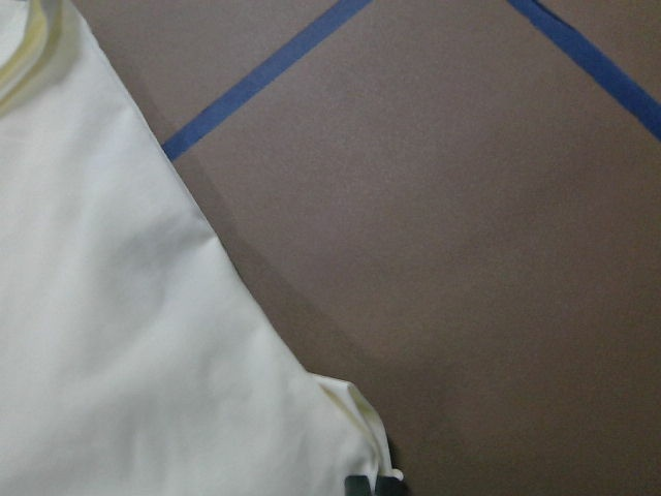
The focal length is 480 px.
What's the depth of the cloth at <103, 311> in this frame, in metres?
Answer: It's roughly 0.19 metres from the lens.
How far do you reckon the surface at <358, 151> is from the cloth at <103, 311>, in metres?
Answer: Close to 0.12 metres.
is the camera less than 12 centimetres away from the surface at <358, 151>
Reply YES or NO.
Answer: NO.
